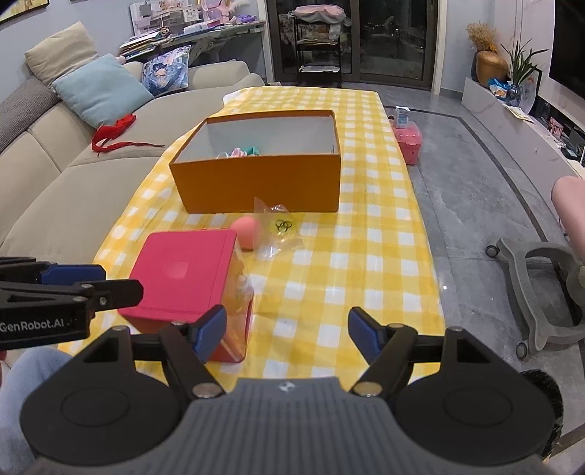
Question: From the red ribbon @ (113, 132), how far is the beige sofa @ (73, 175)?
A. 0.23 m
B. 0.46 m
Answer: A.

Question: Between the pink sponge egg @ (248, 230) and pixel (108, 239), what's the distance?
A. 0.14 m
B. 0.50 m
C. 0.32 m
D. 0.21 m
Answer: C.

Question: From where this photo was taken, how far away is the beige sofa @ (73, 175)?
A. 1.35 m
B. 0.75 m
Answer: B.

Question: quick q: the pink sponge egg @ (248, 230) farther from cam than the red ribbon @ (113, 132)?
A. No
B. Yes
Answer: A.

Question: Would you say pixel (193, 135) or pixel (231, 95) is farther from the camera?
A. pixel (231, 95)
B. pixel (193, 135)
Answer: A.

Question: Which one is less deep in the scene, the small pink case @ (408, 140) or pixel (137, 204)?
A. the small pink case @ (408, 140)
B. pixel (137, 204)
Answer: B.

